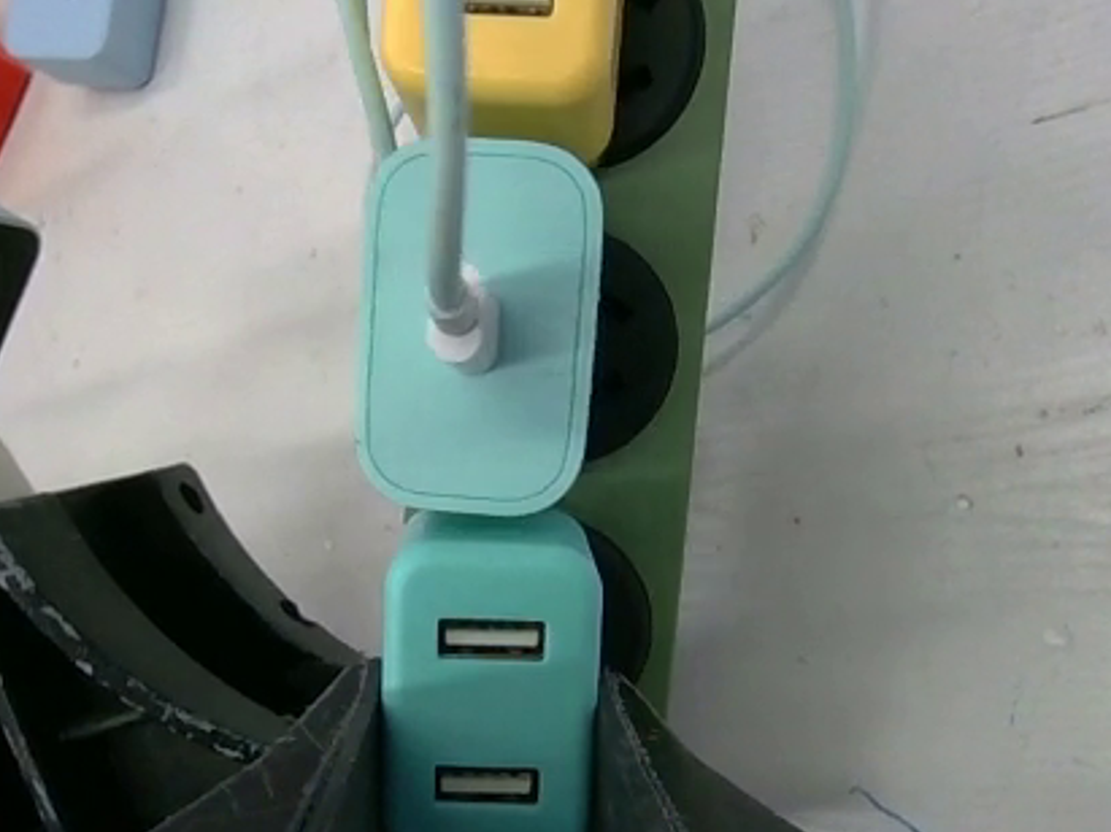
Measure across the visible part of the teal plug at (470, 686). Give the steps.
True span ~ 2.6 cm
Edge pixels: (381, 683), (594, 691)
Span in the image = sqrt((594 - 381)**2 + (691 - 683)**2) = 213 px
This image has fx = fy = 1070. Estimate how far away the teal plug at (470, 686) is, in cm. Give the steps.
Distance = focal length * true span / span in the image = 1070 * 2.6 / 213 = 13.1 cm
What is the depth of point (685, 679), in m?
0.243
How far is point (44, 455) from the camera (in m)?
0.390
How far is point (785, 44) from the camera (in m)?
0.238
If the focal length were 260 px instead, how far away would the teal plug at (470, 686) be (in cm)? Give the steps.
Distance = focal length * true span / span in the image = 260 * 2.6 / 213 = 3.2 cm
